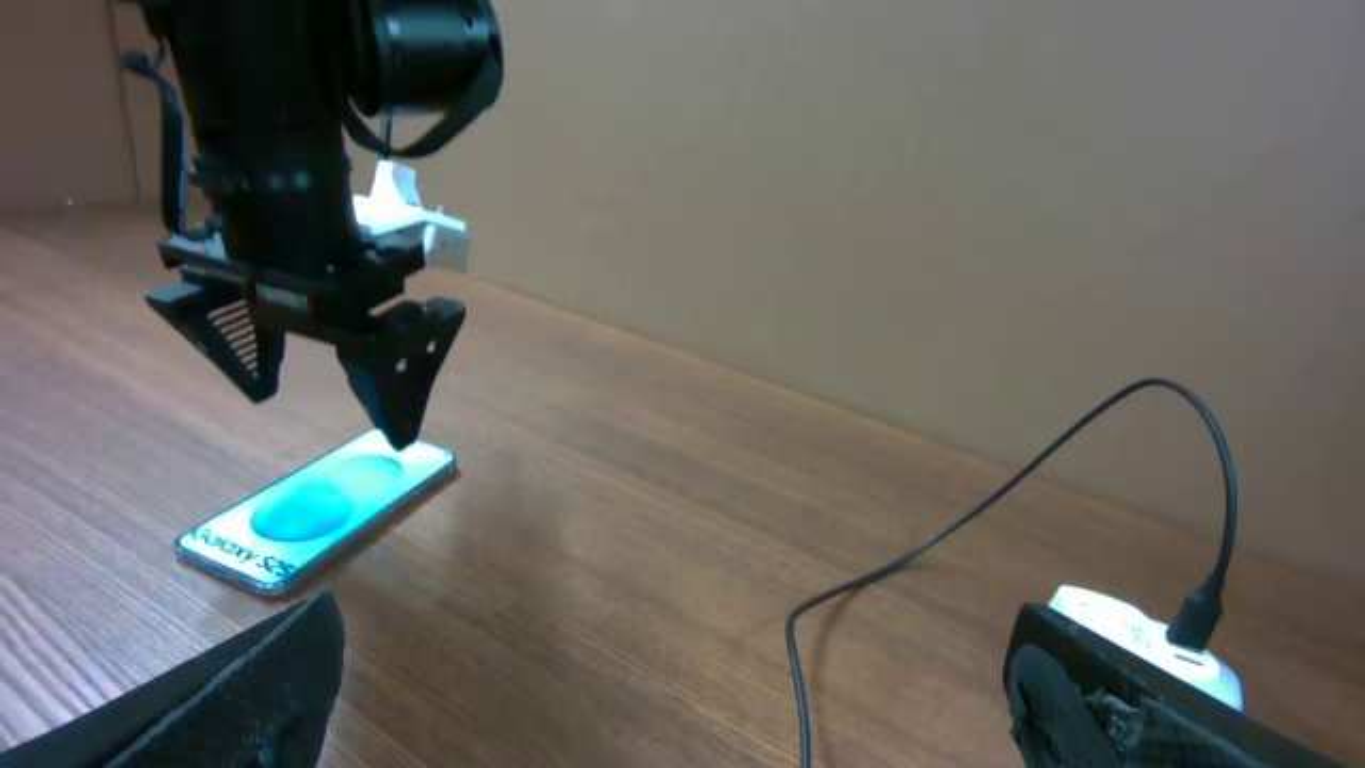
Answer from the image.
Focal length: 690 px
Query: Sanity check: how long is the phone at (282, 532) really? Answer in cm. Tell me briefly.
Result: Measured end to end, the phone at (282, 532) is approximately 14.4 cm.
